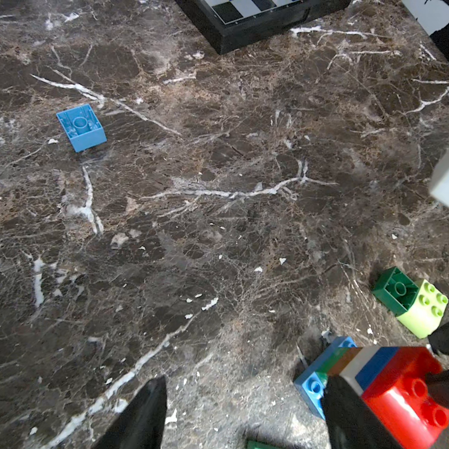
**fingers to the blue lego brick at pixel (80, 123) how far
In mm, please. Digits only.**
284

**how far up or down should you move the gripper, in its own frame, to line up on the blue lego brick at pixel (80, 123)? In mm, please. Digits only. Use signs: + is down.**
-58

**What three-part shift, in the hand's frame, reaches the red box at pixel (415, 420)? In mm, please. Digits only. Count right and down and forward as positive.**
(+95, +64, +27)

